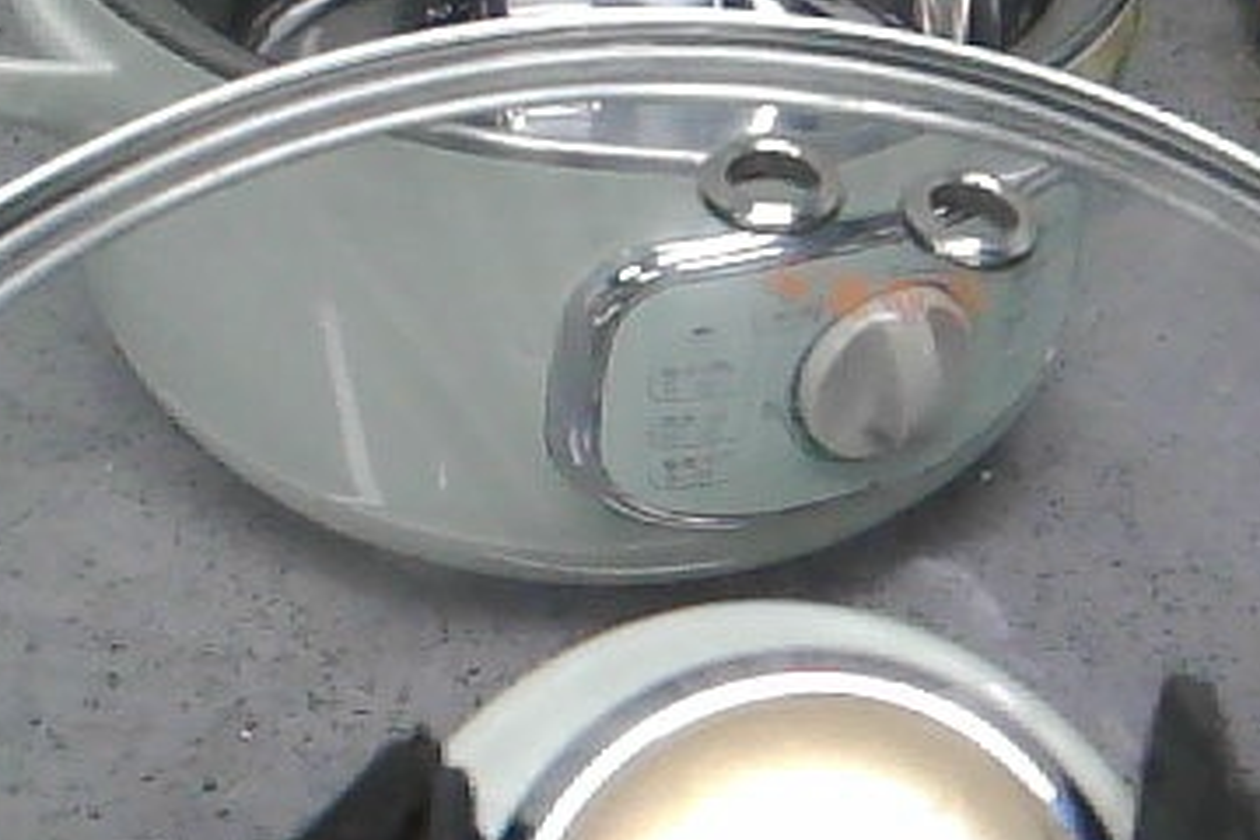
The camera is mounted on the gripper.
Does the knob at <883, 372> measure more than 6 centimeters in width? Yes or no? -> no
Camera stays still; the knob at <883, 372> moves. Right or left to be horizontally centred? -> left
